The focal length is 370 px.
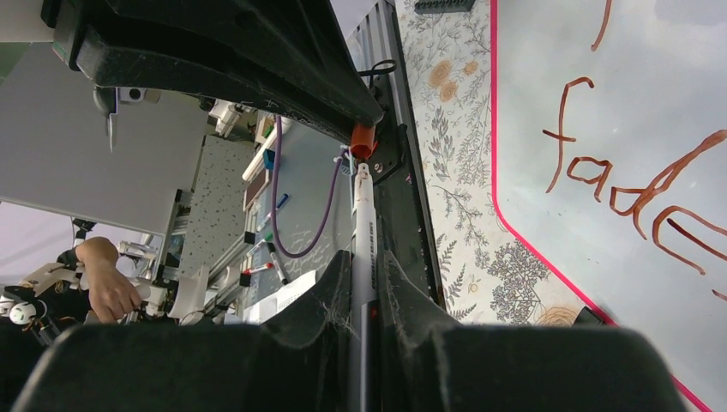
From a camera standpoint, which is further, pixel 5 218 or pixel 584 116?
pixel 5 218

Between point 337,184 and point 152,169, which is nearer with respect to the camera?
point 337,184

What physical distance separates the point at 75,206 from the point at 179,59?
2.434 meters

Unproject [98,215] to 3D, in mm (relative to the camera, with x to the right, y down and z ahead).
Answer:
(-1527, 27, 2083)

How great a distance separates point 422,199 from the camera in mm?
470

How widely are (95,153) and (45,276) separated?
1.624m

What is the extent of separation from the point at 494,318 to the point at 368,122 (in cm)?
23.7

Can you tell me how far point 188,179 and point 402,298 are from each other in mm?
2650

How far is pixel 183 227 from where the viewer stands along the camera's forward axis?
2.379 metres

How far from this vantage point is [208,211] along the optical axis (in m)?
2.358

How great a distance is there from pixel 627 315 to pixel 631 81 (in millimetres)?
141

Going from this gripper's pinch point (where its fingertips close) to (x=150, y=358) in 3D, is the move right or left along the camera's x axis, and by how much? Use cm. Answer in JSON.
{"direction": "left", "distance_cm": 1.8}

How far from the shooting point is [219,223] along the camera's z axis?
235.7 centimetres

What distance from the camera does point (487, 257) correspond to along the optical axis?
1.186 ft

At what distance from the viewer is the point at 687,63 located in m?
0.141

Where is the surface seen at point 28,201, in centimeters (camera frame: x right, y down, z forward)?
(-176.2, -4.7, 190.9)

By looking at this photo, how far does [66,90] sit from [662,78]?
110.92 inches

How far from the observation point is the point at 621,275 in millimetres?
217

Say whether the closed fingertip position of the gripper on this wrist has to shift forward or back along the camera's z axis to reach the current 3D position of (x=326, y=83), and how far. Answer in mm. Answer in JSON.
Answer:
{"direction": "forward", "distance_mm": 19}

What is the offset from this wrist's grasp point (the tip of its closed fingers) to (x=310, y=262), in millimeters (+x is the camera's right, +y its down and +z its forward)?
(-95, 70, 483)

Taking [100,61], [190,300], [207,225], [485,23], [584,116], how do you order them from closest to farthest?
1. [100,61]
2. [584,116]
3. [485,23]
4. [190,300]
5. [207,225]

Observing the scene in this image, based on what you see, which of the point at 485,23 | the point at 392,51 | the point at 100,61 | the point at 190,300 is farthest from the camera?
the point at 190,300

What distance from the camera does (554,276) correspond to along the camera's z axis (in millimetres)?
305

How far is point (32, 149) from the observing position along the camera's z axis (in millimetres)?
1972

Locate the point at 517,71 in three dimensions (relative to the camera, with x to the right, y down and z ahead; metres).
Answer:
(0.096, -0.088, 0.234)

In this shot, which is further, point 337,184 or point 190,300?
point 190,300

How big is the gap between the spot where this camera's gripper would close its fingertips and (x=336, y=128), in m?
0.073
